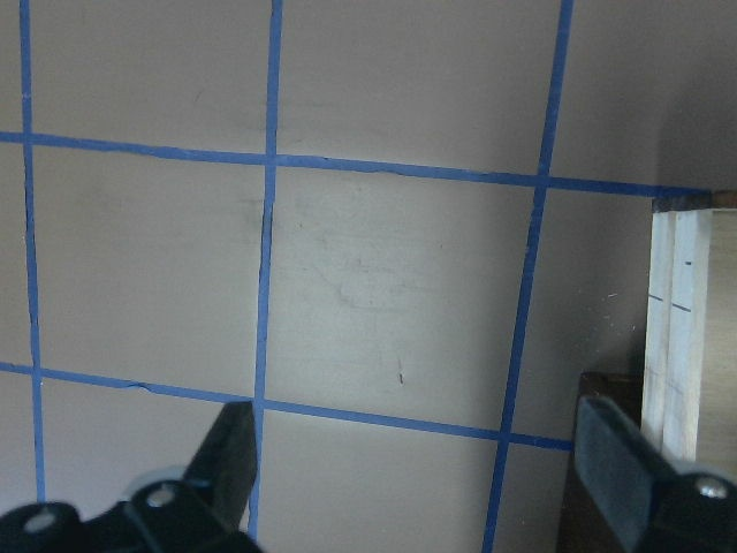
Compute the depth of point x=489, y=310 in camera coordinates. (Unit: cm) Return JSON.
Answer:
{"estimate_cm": 49.0}
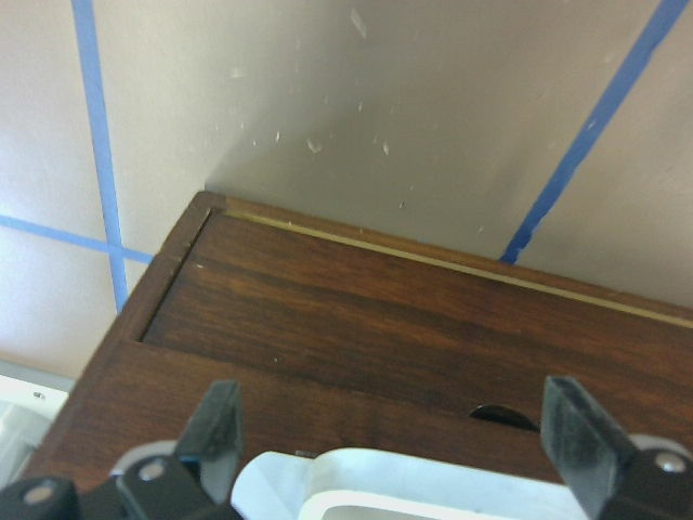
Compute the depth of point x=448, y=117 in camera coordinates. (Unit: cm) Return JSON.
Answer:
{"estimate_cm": 24.2}
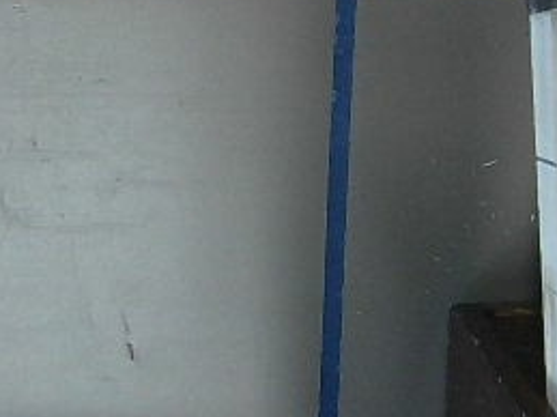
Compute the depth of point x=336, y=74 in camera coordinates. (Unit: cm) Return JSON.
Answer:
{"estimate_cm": 49.2}
